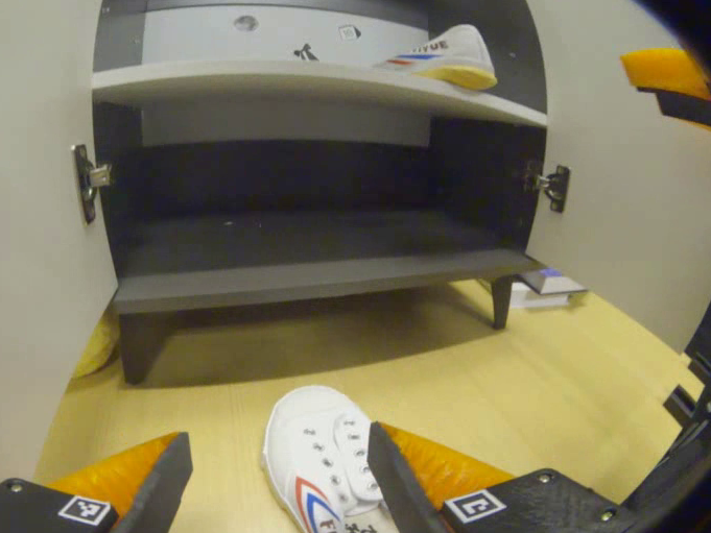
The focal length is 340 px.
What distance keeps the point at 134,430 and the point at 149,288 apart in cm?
15.7

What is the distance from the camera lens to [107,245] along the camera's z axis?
22.1 cm

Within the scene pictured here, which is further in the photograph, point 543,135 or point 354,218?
point 354,218

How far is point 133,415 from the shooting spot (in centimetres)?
23.7

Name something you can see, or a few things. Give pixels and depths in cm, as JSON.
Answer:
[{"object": "wooden floor", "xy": [548, 385], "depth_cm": 35.7}, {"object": "dark bottom shelf", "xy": [318, 274], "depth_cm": 29.9}]

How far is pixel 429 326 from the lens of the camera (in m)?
0.45

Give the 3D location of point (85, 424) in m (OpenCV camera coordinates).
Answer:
(-0.246, 0.176, 0.205)

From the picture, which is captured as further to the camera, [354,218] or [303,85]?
[354,218]

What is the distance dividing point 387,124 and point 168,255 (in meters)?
0.48

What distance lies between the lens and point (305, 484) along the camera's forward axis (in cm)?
18.1

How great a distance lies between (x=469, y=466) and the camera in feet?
0.33

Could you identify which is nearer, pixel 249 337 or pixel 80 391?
pixel 80 391

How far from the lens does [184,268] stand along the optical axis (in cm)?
28.1

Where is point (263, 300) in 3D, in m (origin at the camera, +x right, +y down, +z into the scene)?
(-0.075, 0.033, 0.267)

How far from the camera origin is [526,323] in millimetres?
490

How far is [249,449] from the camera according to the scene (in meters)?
0.24

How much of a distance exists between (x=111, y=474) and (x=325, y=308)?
39.5 centimetres

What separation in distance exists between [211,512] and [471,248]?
42.2cm
